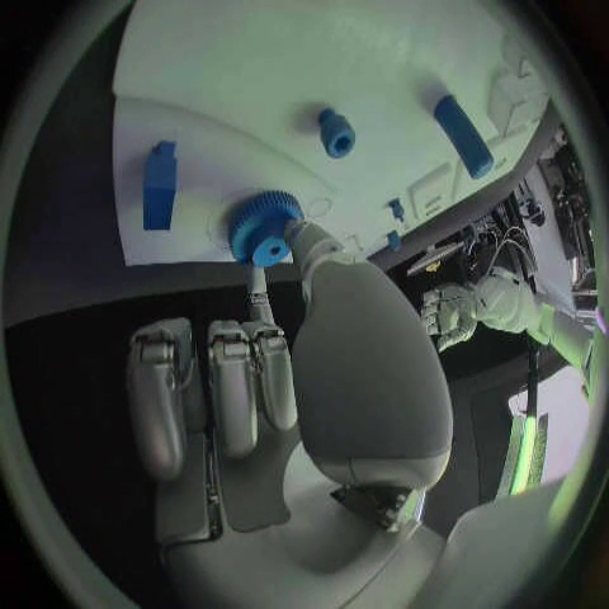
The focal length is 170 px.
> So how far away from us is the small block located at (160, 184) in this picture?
4.5 cm
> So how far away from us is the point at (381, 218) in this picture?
19.8 cm
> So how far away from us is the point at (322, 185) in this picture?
11.4 cm
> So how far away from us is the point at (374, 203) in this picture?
15.8 cm
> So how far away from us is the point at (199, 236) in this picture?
11.3 cm
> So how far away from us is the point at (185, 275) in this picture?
15.7 cm
